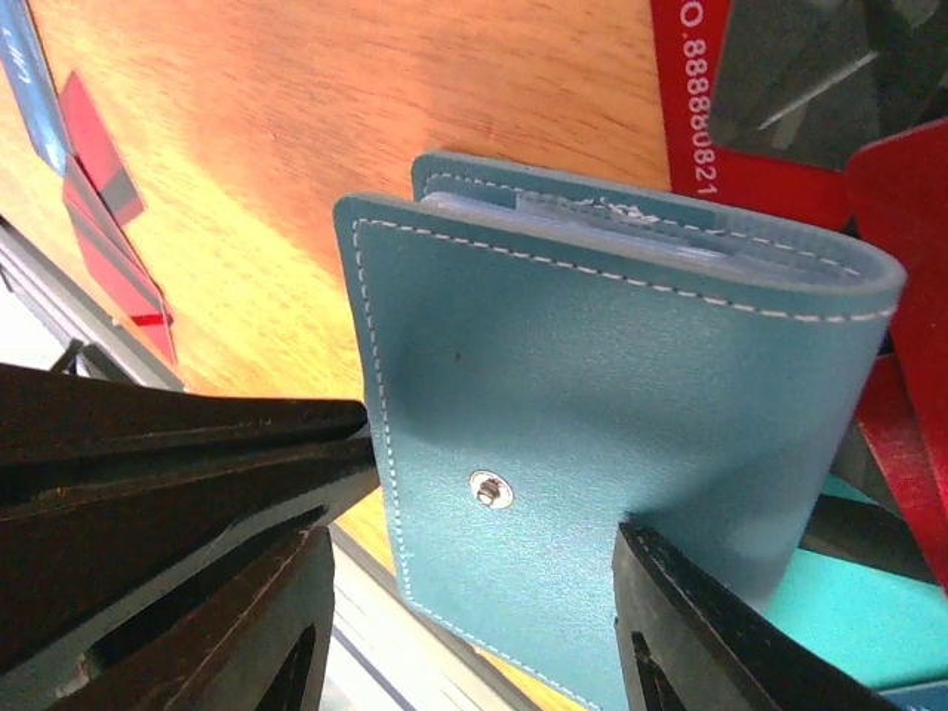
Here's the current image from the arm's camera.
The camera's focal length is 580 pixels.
The gripper-frame move from the fingertips to the red card at (896, 178) is 4.7 cm to the right, 6.1 cm up and 0.5 cm back.
In the pointing direction, the distance still to close between the jaws and the reddish card at (97, 154) is 17.2 cm.
Lining the jaws up with the reddish card at (97, 154) requires a translation of 15.3 cm to the left and 4.2 cm up.
